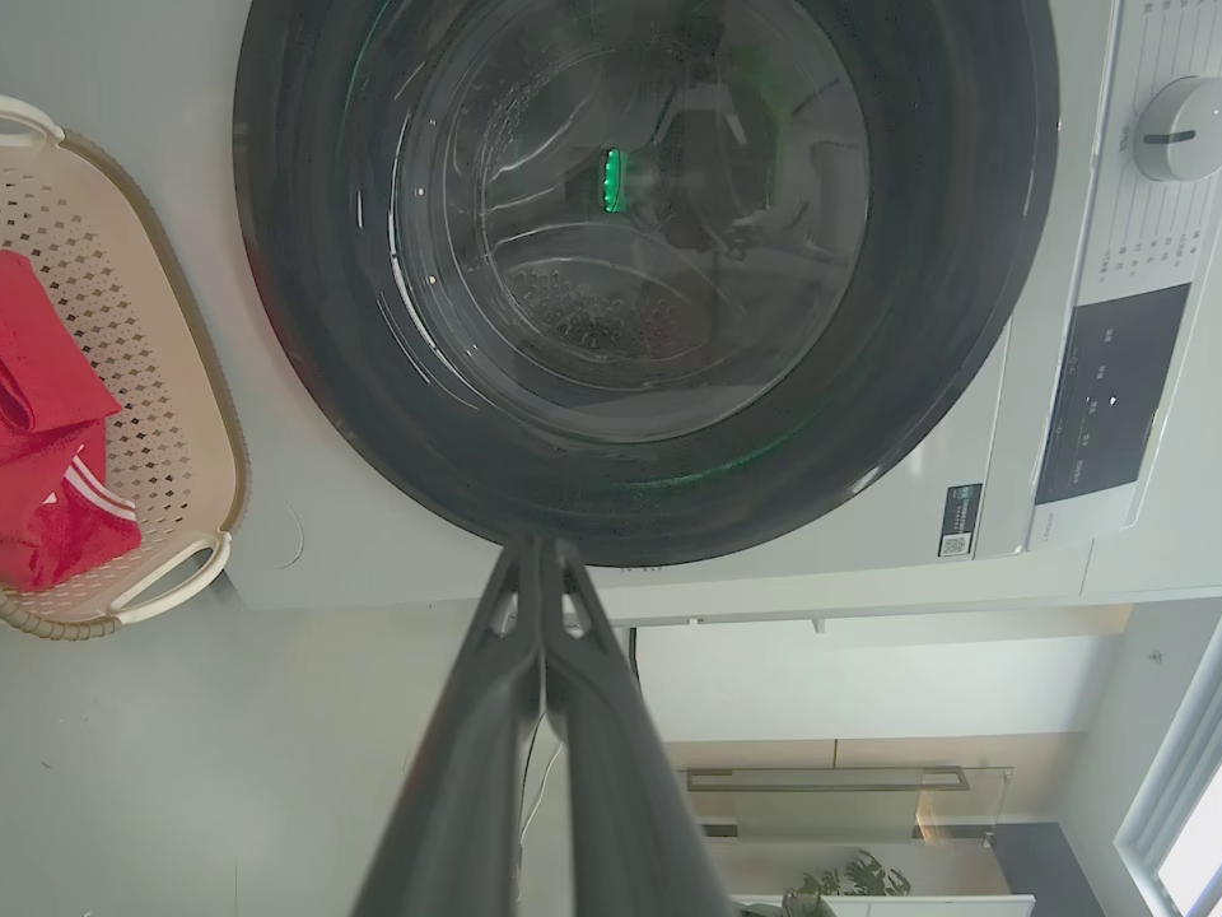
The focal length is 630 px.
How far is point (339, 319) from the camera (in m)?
0.416
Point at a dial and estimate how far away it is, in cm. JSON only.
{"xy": [1189, 111], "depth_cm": 32.5}
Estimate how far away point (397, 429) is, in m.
0.452
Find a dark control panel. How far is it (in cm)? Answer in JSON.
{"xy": [1108, 395], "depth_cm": 42.6}
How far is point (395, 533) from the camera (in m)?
0.558
